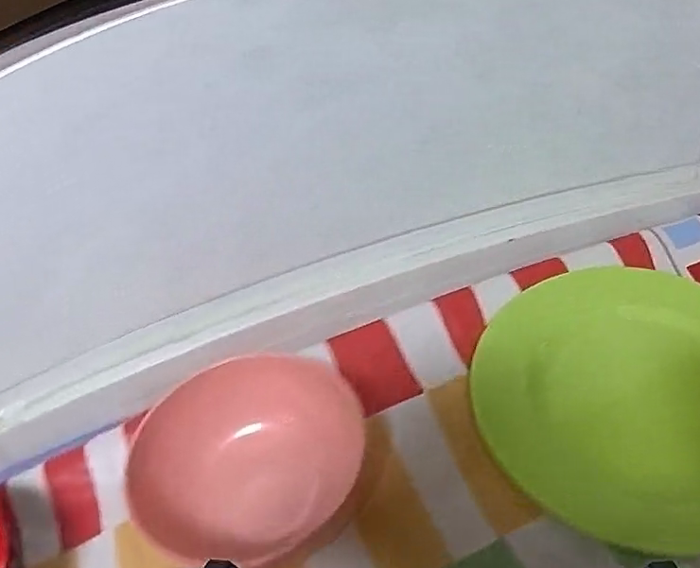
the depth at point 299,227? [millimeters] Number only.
359
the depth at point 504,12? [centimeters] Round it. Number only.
31
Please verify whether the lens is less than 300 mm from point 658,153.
No
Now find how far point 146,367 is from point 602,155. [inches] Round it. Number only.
14
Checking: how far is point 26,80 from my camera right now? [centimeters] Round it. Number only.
25
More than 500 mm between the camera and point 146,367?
No
